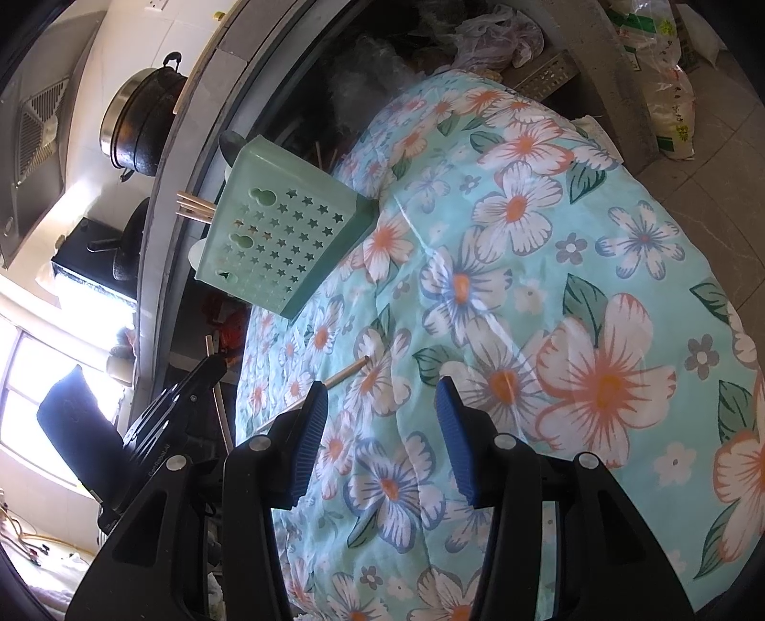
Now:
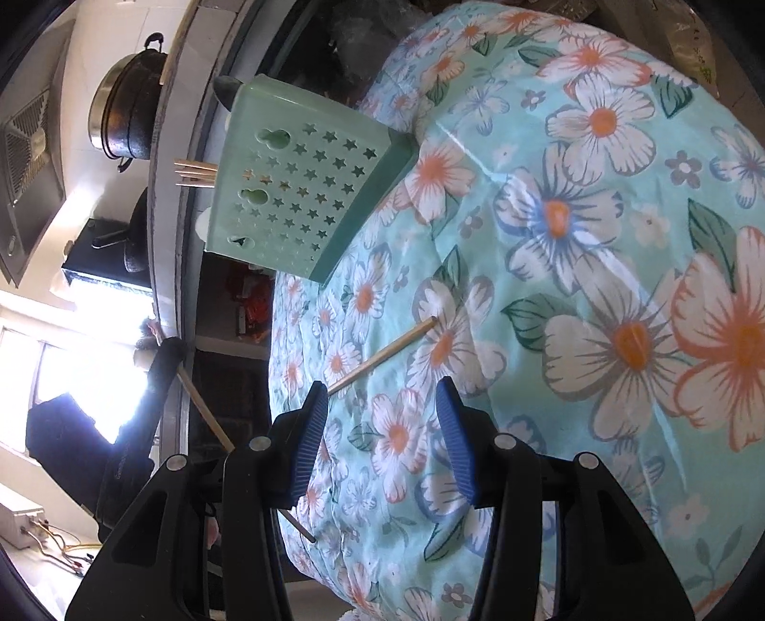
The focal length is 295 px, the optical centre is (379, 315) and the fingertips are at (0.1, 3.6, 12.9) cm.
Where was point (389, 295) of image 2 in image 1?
[338, 337]
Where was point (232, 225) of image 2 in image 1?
[220, 261]
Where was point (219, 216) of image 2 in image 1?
[210, 252]
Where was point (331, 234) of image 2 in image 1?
[302, 280]
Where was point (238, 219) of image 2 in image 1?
[226, 257]
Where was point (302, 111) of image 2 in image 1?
[287, 177]
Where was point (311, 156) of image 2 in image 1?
[290, 215]
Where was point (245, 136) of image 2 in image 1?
[240, 191]
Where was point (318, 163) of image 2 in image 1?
[296, 221]
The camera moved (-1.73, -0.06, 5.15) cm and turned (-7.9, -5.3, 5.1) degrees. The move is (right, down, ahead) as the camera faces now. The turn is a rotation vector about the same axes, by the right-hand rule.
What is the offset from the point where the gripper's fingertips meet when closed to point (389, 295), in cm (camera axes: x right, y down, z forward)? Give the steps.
In image 1: (338, 337)
Lens distortion: small
Corrected for the turn = (338, 337) rotated by (7.9, 5.3, -5.1) degrees = (366, 299)
Parallax in x = 366 - 389 = -23 px
Pixels from centre = 366 - 379 = -13 px
Depth = (focal length × move right - pixels from centre × move ahead) / parallax = (295 × (-1.73) - (-13) × 5.15) / (-23) = (-510.35 - (-66.95)) / (-23) = -443.4 / (-23) = 19.3 cm
Right of the camera = (x - centre x) × depth / focal length = (389 - 379) × 19.3 / 295 = 0.7 cm
Down from the camera = (y - centre y) × depth / focal length = (295 - 315) × 19.3 / 295 = -1.3 cm
From the fingertips = (right, down, depth) - fingertips = (0.7, -1.3, 19.3) - (0.1, 3.6, 12.9) = (0.6, -4.9, 6.4) cm
Between the fingers? no
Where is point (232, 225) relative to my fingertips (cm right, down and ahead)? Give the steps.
In image 1: (220, 261)
Lens distortion: too large to triangulate
Depth ≈ 24.4 cm
Right of the camera ≈ -13.9 cm
Down from the camera ≈ -8.5 cm
From the fingertips = (right, down, depth) - fingertips = (-13.9, -8.5, 24.4) - (0.1, 3.6, 12.9) = (-14.0, -12.1, 11.5) cm
Between the fingers? no
